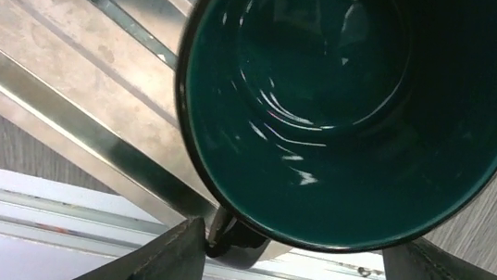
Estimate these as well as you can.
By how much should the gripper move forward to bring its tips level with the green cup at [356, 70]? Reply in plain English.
2.2in more.
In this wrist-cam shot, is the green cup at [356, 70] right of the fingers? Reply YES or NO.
YES.
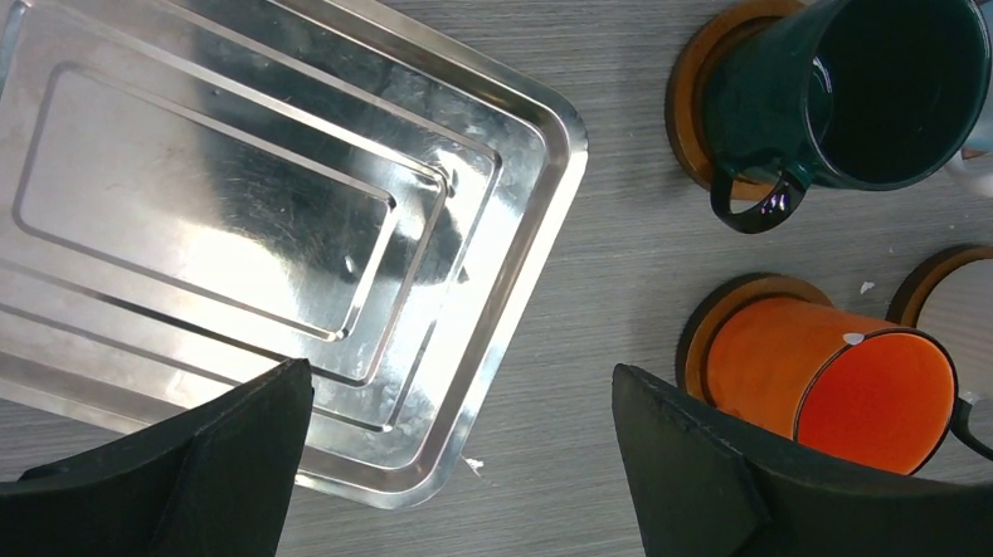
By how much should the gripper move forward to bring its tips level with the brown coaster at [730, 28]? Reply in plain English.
8.8in more.
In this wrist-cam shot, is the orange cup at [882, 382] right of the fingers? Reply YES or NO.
YES.
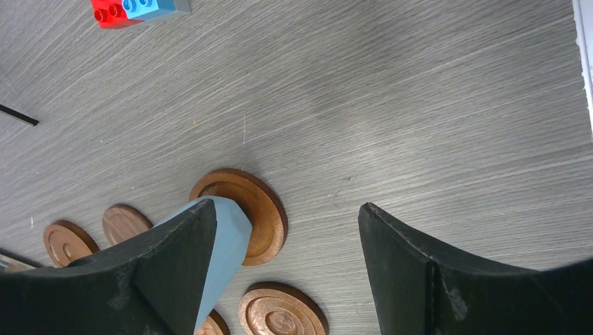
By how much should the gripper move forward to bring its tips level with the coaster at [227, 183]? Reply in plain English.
3.9in more.
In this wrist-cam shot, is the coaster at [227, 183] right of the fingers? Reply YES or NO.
NO.
